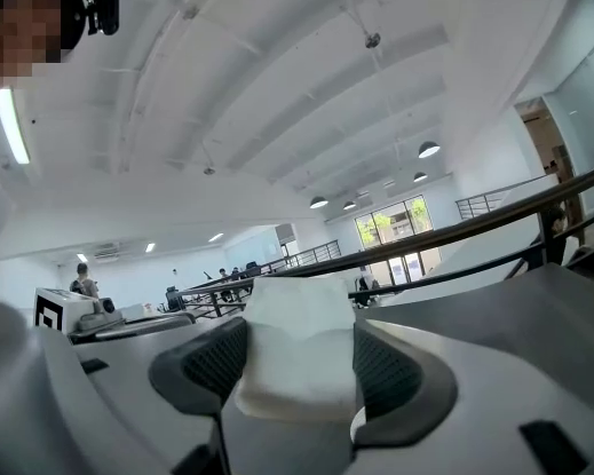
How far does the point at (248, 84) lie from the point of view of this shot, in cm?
It's about 210.0 cm away.

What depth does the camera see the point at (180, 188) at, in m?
It's 3.737 m away.

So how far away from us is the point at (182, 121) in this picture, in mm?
Roughly 2490 mm from the viewpoint.

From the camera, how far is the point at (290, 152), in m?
4.679 m.

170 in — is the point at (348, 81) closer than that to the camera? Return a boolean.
true

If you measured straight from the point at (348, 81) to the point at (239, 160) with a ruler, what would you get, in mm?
~3224 mm

